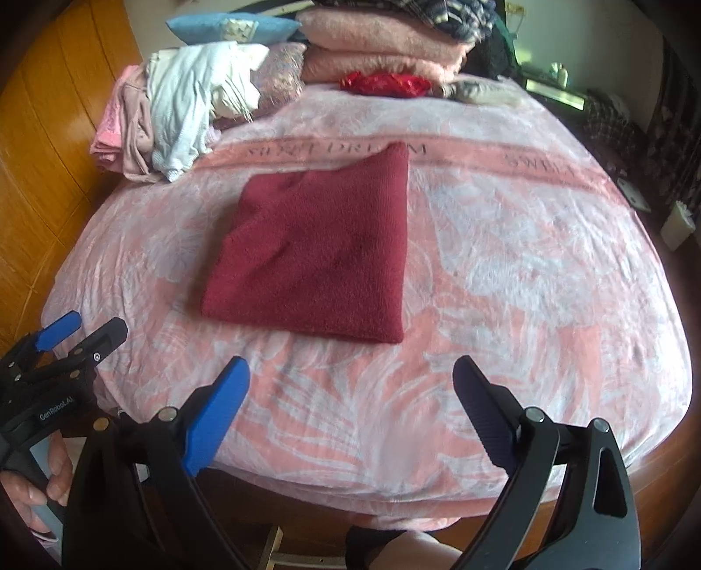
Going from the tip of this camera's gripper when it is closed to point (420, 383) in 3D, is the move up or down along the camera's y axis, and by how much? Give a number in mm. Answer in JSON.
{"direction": "down", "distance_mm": 58}

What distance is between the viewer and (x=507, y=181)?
0.40 m

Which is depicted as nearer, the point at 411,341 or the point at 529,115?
the point at 411,341

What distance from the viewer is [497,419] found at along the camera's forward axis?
0.07 m

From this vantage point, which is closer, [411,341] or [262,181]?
[411,341]

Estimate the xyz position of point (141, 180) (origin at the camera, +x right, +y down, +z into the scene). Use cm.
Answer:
(-62.7, -32.4, 57.5)

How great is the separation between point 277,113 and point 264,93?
0.12 metres

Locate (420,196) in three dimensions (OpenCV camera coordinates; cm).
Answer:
(10.6, -14.3, 39.1)

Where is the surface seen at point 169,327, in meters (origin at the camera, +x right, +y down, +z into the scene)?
(-0.265, 0.056, 0.326)

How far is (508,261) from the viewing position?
31.0cm

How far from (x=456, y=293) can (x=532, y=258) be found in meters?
0.14

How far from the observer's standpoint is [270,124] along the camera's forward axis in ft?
2.09

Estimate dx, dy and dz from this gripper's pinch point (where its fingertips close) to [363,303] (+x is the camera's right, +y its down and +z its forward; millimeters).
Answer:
(11, -22, 132)

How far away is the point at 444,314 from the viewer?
286mm

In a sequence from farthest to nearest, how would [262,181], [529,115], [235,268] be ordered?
1. [529,115]
2. [262,181]
3. [235,268]

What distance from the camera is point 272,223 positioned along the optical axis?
0.31m

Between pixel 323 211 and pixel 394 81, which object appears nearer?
pixel 323 211

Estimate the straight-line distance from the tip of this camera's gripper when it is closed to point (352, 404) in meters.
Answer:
0.14

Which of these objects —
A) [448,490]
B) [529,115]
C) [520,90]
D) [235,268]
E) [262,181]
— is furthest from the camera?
[520,90]

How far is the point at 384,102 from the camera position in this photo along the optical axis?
0.64 m

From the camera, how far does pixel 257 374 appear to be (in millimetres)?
278

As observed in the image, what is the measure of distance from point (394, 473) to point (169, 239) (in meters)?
0.52

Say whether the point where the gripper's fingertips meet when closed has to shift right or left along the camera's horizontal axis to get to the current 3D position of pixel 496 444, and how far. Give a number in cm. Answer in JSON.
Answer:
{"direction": "right", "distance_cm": 4.7}

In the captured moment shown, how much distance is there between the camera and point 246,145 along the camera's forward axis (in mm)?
577

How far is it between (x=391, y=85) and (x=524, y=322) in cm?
76.3

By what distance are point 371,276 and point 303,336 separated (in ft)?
0.34

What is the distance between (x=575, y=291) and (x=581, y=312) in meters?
0.03
